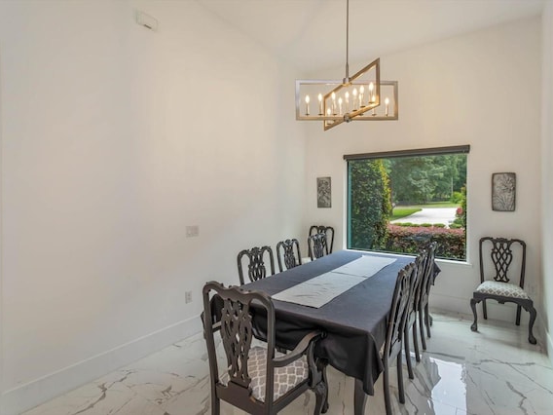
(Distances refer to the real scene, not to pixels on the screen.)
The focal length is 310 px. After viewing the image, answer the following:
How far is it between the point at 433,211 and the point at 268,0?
346 centimetres

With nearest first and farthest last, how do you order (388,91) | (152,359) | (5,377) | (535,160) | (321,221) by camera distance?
(5,377) < (152,359) < (535,160) < (388,91) < (321,221)

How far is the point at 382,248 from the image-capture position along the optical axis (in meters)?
4.85

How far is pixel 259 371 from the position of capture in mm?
1799

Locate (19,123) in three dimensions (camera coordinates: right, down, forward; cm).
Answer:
(-180, -59, 223)

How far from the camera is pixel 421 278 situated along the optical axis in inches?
104

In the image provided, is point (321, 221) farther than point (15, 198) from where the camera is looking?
Yes

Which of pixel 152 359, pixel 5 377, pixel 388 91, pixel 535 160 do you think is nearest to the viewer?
pixel 5 377

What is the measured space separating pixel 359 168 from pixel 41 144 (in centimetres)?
413

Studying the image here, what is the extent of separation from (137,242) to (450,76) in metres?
4.35

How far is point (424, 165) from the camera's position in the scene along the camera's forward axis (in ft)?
14.4

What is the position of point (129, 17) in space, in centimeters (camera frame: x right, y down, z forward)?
(-135, -174, 288)

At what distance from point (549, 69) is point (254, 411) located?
406 centimetres

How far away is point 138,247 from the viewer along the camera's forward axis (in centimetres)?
299

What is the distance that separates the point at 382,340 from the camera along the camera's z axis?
1.88 m

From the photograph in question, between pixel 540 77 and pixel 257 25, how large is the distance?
3.43 metres

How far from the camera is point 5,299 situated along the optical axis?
2.18 metres

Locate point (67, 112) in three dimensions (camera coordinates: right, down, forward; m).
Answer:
(-1.64, -0.75, 2.49)

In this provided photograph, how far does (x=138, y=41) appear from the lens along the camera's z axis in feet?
9.70

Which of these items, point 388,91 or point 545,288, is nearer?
point 545,288

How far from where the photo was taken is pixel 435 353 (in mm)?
2955

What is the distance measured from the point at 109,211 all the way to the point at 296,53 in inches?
138

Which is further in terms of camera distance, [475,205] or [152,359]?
[475,205]
